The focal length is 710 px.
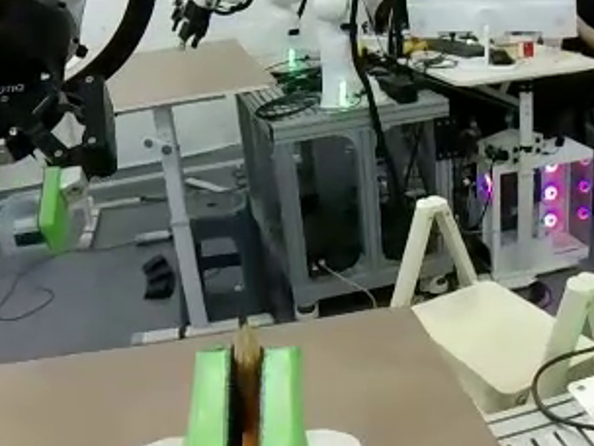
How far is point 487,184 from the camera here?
2.50 meters

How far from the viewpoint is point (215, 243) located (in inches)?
107.99

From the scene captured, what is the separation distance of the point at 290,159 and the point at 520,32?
1003 millimetres

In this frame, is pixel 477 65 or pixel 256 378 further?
pixel 477 65

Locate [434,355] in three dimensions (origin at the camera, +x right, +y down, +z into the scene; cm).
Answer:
(14.2, 13.5, 71.2)

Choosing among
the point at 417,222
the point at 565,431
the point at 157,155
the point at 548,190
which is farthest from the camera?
the point at 157,155

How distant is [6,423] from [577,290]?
2.303 feet

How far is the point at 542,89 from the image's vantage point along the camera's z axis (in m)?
2.84

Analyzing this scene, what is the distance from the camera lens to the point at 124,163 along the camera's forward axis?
3.96m

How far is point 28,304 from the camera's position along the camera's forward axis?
115.76 inches

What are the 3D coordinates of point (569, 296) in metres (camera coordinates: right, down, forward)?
(0.359, 0.097, 0.886)

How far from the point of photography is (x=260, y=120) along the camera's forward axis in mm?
2310

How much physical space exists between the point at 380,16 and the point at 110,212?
1876mm

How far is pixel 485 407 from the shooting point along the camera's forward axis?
93.8 cm

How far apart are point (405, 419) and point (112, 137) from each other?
38.3 cm

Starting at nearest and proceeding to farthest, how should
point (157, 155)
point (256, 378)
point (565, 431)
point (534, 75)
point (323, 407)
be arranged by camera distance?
point (256, 378) → point (323, 407) → point (565, 431) → point (534, 75) → point (157, 155)

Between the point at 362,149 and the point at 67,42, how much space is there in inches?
73.65

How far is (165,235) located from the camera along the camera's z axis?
3435 mm

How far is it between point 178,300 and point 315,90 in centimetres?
100.0

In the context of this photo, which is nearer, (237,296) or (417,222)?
(417,222)

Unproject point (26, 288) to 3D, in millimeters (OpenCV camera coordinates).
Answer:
(-1233, 305, 3075)

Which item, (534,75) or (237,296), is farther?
(237,296)

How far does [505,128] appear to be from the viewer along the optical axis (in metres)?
2.64
